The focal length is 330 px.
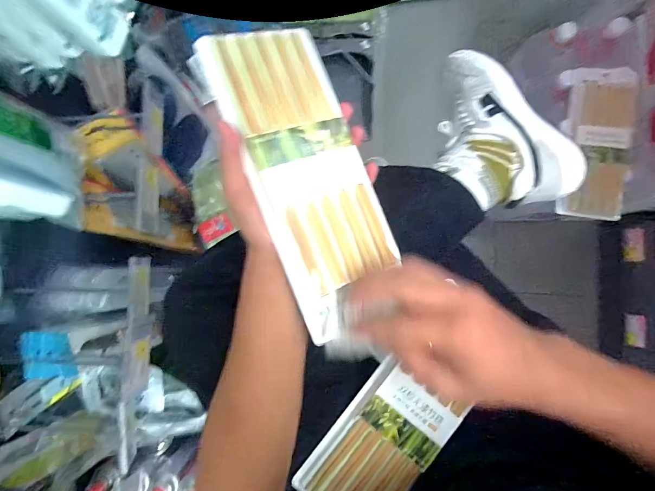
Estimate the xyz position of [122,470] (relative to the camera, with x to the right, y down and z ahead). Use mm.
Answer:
(-279, 306, 447)

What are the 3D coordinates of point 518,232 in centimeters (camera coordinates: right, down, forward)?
(59.0, -3.9, 102.0)

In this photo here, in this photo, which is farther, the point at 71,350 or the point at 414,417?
the point at 71,350

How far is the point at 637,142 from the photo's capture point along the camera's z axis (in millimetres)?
646

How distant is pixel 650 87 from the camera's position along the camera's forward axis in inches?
24.81

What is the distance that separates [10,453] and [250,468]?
0.544 metres

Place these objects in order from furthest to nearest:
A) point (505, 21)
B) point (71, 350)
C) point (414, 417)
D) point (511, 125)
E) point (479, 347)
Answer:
1. point (505, 21)
2. point (71, 350)
3. point (511, 125)
4. point (414, 417)
5. point (479, 347)

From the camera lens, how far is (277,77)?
0.301 m

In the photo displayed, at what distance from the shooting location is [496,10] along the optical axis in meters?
0.915

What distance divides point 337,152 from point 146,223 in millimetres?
343

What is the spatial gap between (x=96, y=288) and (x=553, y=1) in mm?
1227

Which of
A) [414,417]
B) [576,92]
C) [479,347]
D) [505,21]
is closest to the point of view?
[479,347]

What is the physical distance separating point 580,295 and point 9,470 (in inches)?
51.29

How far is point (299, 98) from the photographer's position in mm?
304

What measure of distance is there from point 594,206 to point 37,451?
1.097 meters

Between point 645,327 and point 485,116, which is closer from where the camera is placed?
point 485,116

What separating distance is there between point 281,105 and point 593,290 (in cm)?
99.1

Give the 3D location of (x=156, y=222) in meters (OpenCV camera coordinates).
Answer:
(-0.266, -0.036, 0.512)

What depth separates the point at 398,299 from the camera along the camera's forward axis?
245 millimetres

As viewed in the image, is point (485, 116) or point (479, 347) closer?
point (479, 347)

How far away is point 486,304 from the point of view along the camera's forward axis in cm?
22.5

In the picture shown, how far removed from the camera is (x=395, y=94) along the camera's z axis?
99.0cm

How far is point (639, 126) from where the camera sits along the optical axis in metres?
0.636
